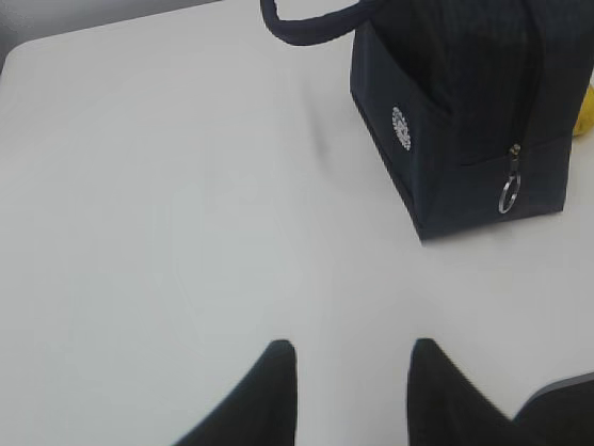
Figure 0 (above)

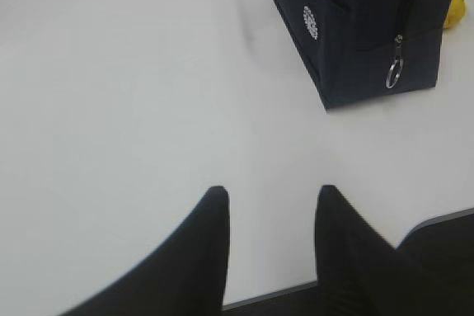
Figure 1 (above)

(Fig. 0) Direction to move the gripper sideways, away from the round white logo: left.
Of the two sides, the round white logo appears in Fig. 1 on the right.
